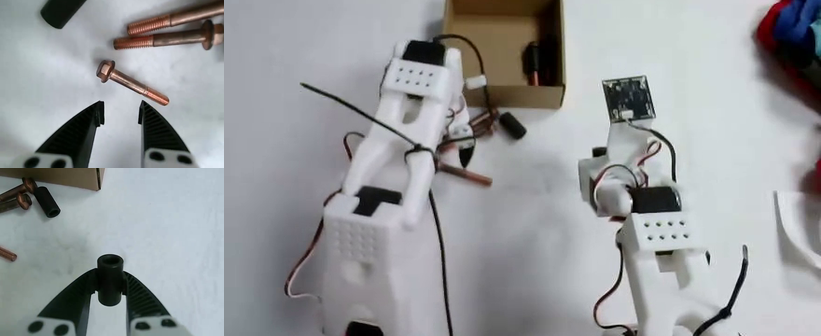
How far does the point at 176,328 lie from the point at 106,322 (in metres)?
0.123

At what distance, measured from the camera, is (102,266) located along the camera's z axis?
0.121 m

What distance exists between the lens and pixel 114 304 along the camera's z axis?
13.5 centimetres

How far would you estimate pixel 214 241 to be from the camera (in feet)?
0.657

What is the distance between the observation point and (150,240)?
0.656ft

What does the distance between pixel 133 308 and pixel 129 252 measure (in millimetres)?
112

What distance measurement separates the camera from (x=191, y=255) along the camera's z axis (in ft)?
0.645

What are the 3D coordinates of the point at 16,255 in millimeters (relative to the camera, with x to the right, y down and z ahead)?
(-120, 4, 193)

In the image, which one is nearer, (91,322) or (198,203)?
(91,322)

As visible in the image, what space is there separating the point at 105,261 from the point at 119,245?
0.070 meters

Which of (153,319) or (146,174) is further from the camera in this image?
(146,174)

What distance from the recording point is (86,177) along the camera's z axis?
0.620ft

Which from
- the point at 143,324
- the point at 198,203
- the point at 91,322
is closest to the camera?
the point at 143,324

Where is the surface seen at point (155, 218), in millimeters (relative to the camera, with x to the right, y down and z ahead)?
(52, -45, 206)

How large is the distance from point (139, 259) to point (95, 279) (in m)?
0.084

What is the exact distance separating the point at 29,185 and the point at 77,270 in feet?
0.394

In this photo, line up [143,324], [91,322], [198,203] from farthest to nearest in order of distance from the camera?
[198,203]
[91,322]
[143,324]

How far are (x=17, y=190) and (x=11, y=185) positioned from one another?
27mm

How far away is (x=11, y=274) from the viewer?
18.9 centimetres

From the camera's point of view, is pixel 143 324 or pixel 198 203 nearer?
pixel 143 324

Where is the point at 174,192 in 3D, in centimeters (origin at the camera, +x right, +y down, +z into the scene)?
(8.0, -8.1, 21.3)

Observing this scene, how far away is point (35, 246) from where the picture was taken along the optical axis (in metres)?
0.196

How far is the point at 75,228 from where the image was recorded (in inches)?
7.91
